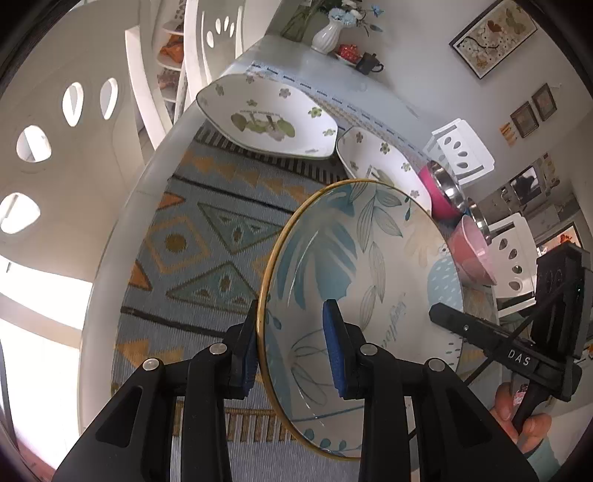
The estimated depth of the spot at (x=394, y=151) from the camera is 35.8 cm.
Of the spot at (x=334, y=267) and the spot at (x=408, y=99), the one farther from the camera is the spot at (x=408, y=99).
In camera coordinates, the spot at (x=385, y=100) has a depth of 65.1 cm.
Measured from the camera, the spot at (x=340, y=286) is 15.4 cm away.
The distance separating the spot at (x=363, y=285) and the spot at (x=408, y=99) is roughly 117.4 cm.
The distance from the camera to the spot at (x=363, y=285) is 16.3 cm.
